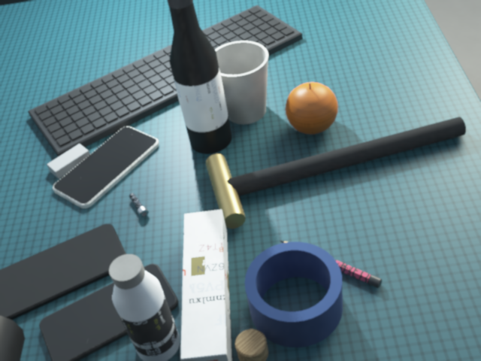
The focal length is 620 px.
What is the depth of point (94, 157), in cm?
86.9
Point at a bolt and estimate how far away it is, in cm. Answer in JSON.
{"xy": [140, 207], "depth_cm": 78.2}
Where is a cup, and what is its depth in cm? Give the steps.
Position in the image: (246, 86)
Edge pixels: (239, 41), (255, 121)
Size in the image = √((255 - 239)² + (121 - 41)²) = 82 px
Actual size ≈ 11.4 cm
Distance from the camera = focal length · actual size / size in the image = 620 · 11.4 / 82 = 86.2 cm
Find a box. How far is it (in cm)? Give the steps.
Position in the image: (205, 289)
Edge pixels: (183, 285), (228, 285)
Size in the image = 228 - 183 = 45 px
Actual size ≈ 4.7 cm
Distance from the camera = focal length · actual size / size in the image = 620 · 4.7 / 45 = 64.8 cm
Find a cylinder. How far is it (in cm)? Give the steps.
Position in the image: (252, 346)
Edge pixels: (235, 345), (266, 345)
Size in the image = 266 - 235 = 31 px
Actual size ≈ 3.0 cm
Distance from the camera = focal length · actual size / size in the image = 620 · 3.0 / 31 = 60.0 cm
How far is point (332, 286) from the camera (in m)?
0.618
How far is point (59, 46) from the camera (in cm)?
111.2
